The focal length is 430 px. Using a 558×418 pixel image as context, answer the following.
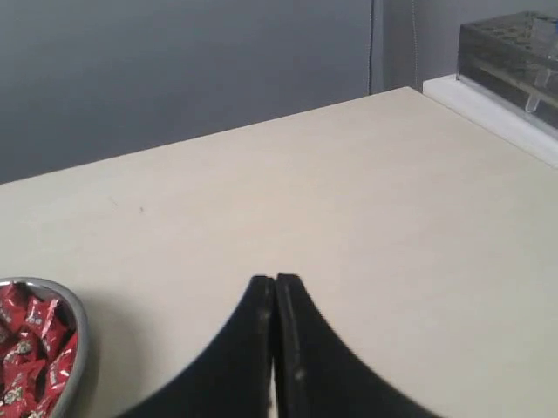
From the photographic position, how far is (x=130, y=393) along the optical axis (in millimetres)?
320

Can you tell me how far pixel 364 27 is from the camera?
0.965 metres

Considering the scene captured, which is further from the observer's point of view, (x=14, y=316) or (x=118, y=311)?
(x=118, y=311)

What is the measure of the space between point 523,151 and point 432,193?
14.3 centimetres

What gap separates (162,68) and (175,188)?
1.380 ft

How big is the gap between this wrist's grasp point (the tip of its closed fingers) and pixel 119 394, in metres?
0.260

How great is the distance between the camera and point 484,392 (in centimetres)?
28.3

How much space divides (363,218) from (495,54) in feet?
1.103

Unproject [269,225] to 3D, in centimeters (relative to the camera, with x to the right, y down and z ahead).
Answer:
(-0.8, 3.8, 46.4)

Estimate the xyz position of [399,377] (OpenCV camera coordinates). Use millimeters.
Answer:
(85, 129, 300)

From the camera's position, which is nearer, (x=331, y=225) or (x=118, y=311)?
(x=118, y=311)

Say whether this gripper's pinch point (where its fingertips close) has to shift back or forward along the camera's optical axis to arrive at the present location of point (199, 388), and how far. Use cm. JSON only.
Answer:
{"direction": "back", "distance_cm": 5.4}

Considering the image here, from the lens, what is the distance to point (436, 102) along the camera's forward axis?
66.9cm

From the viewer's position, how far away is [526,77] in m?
0.546

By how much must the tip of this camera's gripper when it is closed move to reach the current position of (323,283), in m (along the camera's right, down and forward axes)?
(0.041, 0.051, 0.263)

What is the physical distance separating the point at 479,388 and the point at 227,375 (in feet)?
0.905

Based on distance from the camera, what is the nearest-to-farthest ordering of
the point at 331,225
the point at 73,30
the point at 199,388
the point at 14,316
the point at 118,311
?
the point at 199,388, the point at 14,316, the point at 118,311, the point at 331,225, the point at 73,30

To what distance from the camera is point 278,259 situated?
0.419 meters

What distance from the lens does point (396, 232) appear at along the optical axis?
425mm

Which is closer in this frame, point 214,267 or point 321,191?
point 214,267

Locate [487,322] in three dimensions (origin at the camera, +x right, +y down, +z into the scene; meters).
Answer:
(0.158, 0.099, 0.326)

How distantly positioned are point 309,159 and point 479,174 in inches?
8.08

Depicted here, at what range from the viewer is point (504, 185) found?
46.5cm

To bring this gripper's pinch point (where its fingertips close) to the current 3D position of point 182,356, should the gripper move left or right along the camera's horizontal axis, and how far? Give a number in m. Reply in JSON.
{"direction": "left", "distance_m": 0.074}

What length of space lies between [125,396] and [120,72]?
70.2 cm

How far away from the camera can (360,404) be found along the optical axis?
0.202ft

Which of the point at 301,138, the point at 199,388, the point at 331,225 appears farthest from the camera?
the point at 301,138
